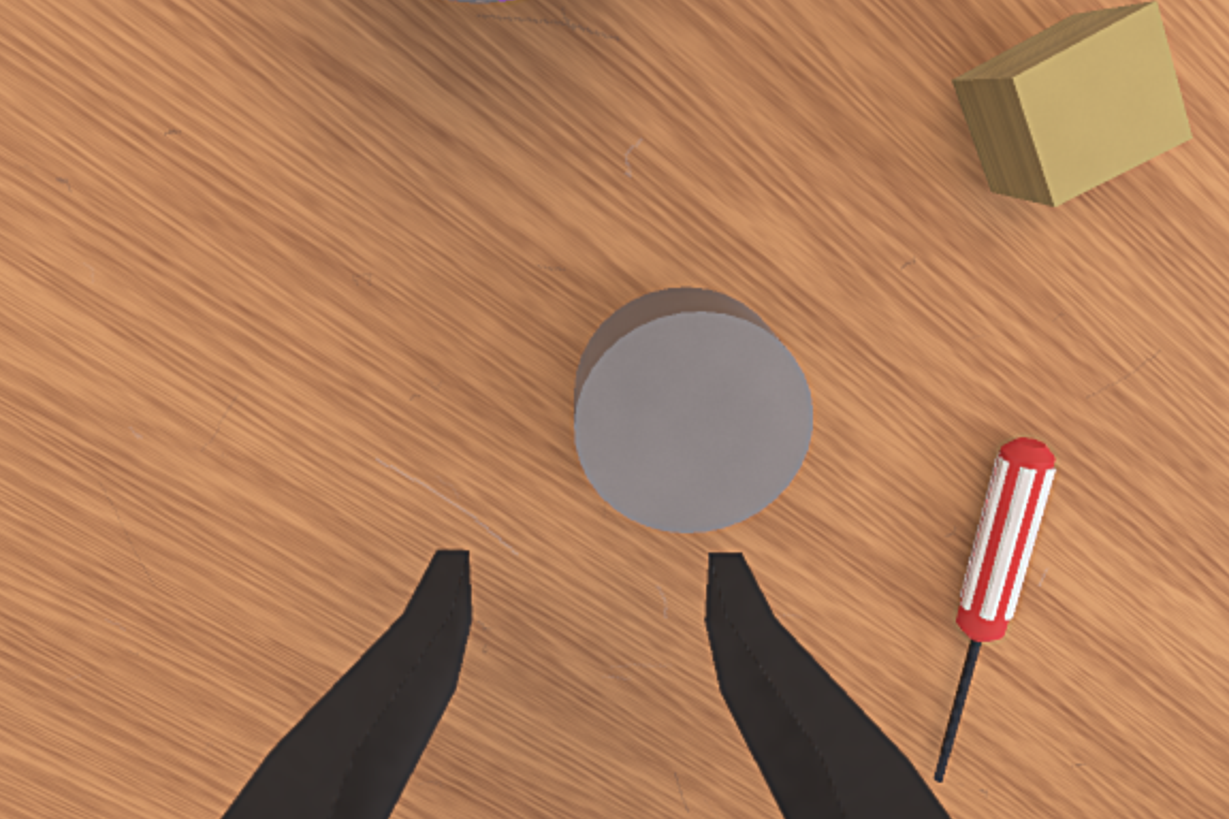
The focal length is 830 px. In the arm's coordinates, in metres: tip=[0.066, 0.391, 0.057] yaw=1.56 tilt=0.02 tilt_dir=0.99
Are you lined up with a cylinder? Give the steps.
Cylinder: at (690, 410)
Spot straight below the gripper: (584, 442)
Offset right in the image ~ 0.025 m
Offset up in the image ~ 0.019 m
Image right, in the arm's axes = (cos(yaw), sin(yaw)) = (cos(1.56), sin(1.56)) = (0.011, 1.000)
Image up, in the arm's axes = (-sin(yaw), cos(yaw)) = (-1.000, 0.011)
Move = offset right * image right + offset up * image up = 0.025 * (0.011, 1.000) + 0.019 * (-1.000, 0.011) = (-0.019, 0.025) m
Target = tip + move = (0.066, 0.391) + (-0.019, 0.025) = (0.047, 0.416) m
Distance to move = sqrt((-0.019)**2 + 0.025**2) = 0.031 m
Lined up (within 0.02 m)? 0.031 >= 0.02, so no
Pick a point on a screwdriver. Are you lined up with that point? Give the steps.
Screwdriver: at (999, 559)
Spot straight below the gripper: (584, 442)
Offset right in the image ~ 0.113 m
Offset up in the image ~ -0.030 m
Image right, in the arm's axes = (cos(yaw), sin(yaw)) = (cos(1.56), sin(1.56)) = (0.011, 1.000)
Image up, in the arm's axes = (-sin(yaw), cos(yaw)) = (-1.000, 0.011)
Move = offset right * image right + offset up * image up = 0.113 * (0.011, 1.000) + (-0.030) * (-1.000, 0.011) = (0.031, 0.113) m
Target = tip + move = (0.066, 0.391) + (0.031, 0.113) = (0.097, 0.504) m
Distance to move = sqrt(0.031**2 + 0.113**2) = 0.117 m
Lined up (within 0.02 m)? 0.117 >= 0.02, so no
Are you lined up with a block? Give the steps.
Block: at (1074, 105)
Spot straight below the gripper: (584, 442)
Offset right in the image ~ 0.100 m
Offset up in the image ~ 0.087 m
Image right, in the arm's axes = (cos(yaw), sin(yaw)) = (cos(1.56), sin(1.56)) = (0.011, 1.000)
Image up, in the arm's axes = (-sin(yaw), cos(yaw)) = (-1.000, 0.011)
Move = offset right * image right + offset up * image up = 0.100 * (0.011, 1.000) + 0.087 * (-1.000, 0.011) = (-0.086, 0.101) m
Target = tip + move = (0.066, 0.391) + (-0.086, 0.101) = (-0.020, 0.492) m
Distance to move = sqrt((-0.086)**2 + 0.101**2) = 0.133 m
Lined up (within 0.02 m)? 0.133 >= 0.02, so no
